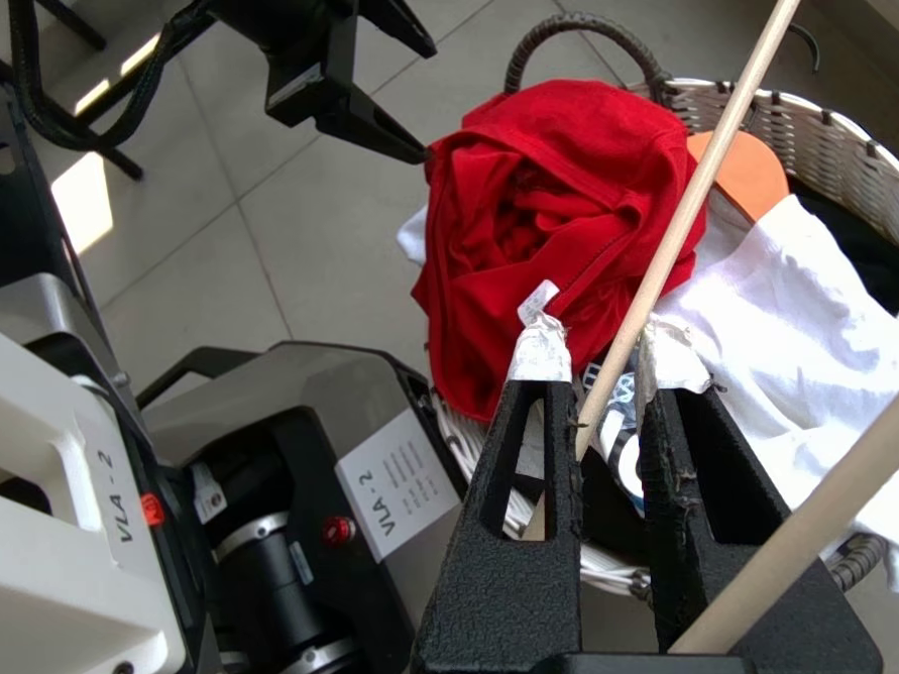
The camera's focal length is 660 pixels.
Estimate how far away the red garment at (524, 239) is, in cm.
43.1
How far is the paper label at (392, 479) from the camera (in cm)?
60.4
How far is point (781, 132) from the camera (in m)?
0.460
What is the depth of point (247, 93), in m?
1.151
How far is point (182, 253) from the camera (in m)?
1.115
